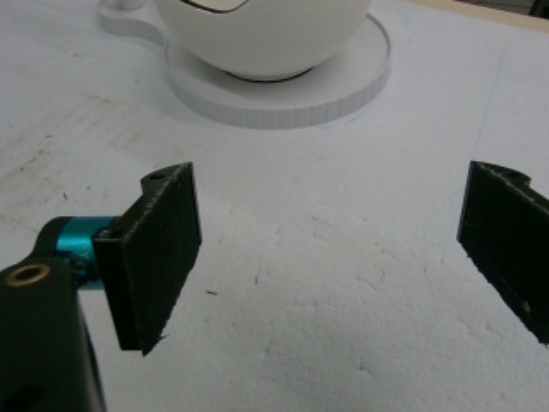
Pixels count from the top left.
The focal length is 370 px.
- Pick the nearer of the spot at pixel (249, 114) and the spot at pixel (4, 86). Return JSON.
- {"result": "spot at pixel (249, 114)"}
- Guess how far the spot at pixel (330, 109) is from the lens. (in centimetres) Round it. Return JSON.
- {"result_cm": 23}
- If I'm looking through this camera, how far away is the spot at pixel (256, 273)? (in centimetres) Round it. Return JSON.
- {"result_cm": 17}
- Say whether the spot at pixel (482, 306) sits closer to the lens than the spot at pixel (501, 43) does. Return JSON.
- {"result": true}
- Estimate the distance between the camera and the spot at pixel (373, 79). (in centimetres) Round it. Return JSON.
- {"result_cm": 24}
